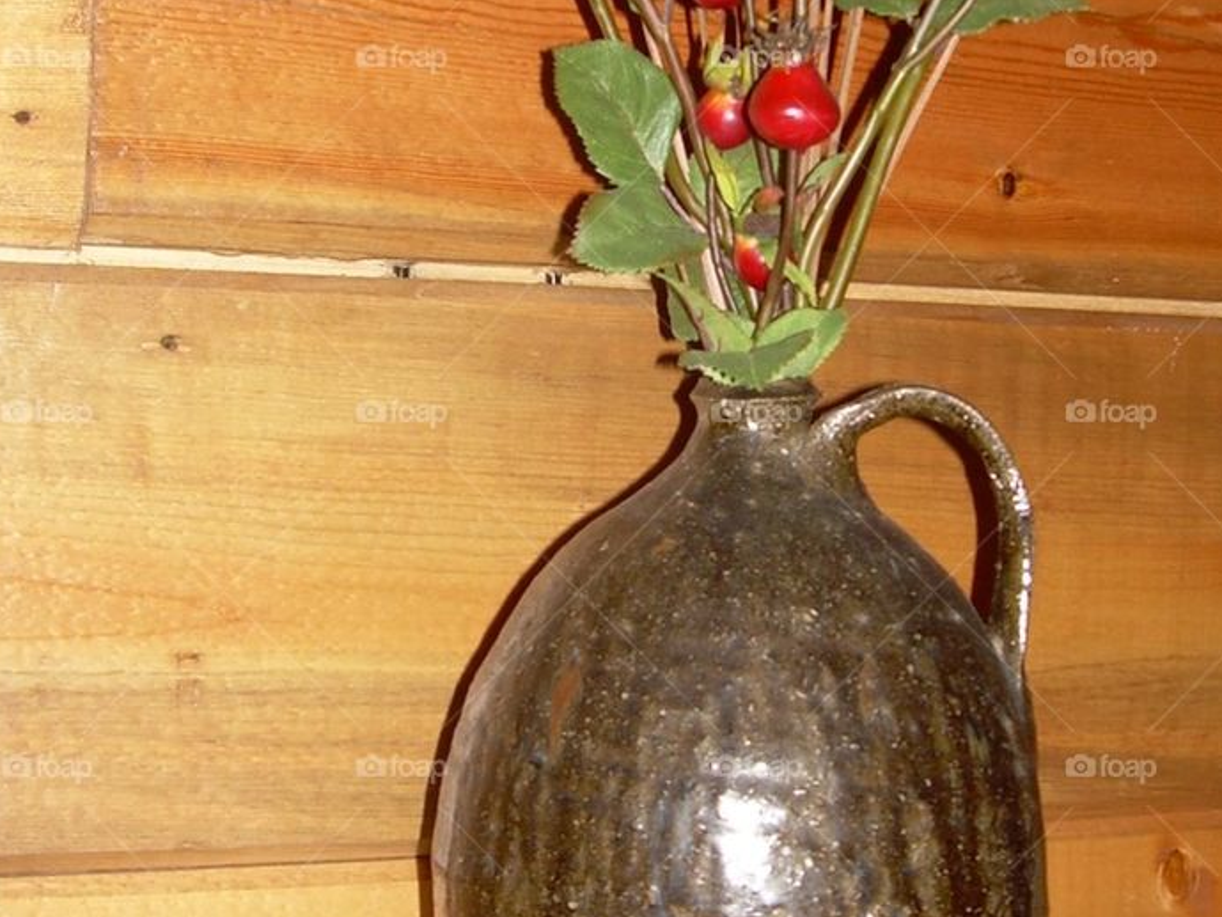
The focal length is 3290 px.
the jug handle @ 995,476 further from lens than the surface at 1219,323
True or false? False.
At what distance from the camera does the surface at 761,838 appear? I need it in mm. 1050 mm.
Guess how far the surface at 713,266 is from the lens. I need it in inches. 44.6 in.
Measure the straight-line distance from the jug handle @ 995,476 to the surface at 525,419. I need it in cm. 20.8 cm.
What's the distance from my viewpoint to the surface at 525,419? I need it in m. 1.284 m.
